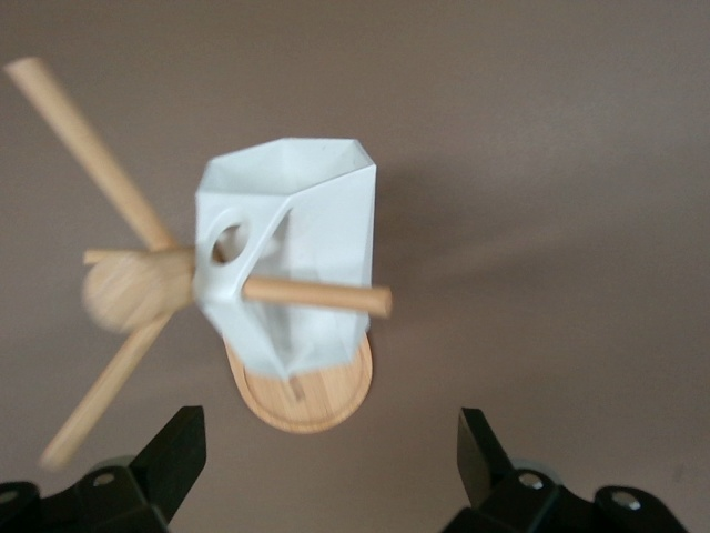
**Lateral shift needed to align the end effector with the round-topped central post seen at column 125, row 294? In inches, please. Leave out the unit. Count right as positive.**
-2.4

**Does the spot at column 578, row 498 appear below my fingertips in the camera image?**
yes

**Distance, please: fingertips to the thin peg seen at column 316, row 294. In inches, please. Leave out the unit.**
2.2

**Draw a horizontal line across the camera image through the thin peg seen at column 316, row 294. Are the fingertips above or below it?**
below

